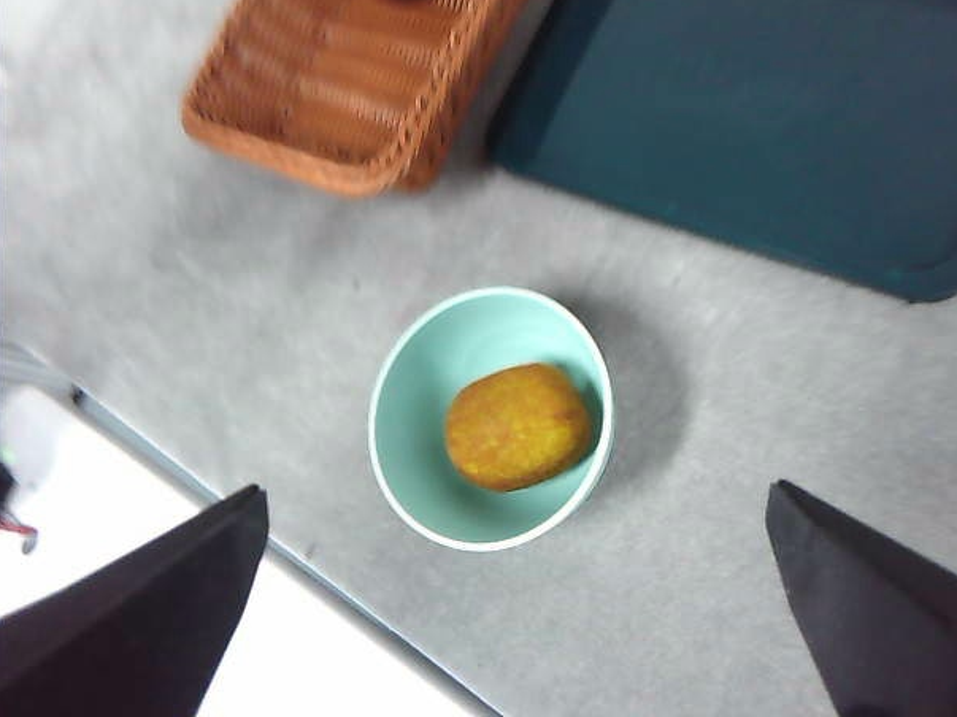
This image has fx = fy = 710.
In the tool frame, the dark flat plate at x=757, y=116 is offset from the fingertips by 12.3 cm to the right, 4.3 cm up and 27.9 cm forward.
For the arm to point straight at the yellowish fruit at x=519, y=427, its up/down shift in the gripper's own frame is 8.5 cm down.
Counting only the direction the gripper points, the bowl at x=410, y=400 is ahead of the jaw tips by 21.5 cm.
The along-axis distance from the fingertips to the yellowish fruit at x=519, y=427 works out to 18.3 cm.
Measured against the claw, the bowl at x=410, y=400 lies left.
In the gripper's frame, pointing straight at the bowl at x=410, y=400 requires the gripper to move down.
